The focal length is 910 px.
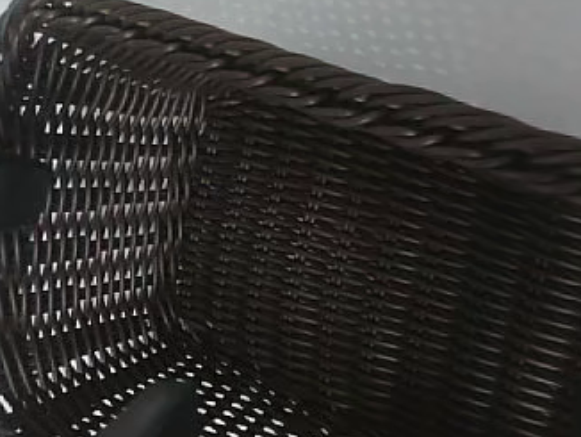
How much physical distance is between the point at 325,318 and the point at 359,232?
0.038 meters

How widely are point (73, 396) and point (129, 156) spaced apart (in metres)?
0.099

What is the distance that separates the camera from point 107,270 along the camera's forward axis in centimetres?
38.9

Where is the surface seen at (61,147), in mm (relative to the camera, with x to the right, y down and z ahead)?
(-86, -27, 355)

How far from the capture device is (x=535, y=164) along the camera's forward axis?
21.5cm

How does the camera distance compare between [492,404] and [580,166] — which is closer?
[580,166]

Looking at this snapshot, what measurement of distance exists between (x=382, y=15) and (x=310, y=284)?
4.37 inches

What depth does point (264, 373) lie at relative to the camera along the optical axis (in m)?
0.384

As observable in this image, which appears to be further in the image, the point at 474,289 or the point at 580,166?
the point at 474,289

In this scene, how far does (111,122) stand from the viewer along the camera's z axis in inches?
14.46

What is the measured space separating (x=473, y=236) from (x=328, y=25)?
0.343 ft

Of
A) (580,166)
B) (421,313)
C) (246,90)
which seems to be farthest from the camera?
(421,313)

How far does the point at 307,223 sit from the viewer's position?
0.370 metres

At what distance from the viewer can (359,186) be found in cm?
35.7

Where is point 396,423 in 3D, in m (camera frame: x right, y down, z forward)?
(0.041, 0.079, 0.351)

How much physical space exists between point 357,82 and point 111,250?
17.8cm

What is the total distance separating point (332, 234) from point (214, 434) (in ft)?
0.297

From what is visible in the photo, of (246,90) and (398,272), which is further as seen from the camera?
(398,272)

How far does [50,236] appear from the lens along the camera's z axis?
36.5 centimetres

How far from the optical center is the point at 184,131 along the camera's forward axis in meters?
0.396

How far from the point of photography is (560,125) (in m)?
0.317

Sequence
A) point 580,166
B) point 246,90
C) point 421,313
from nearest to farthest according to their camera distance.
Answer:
1. point 580,166
2. point 246,90
3. point 421,313

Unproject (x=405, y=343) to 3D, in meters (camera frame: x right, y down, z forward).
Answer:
(0.044, 0.048, 0.348)
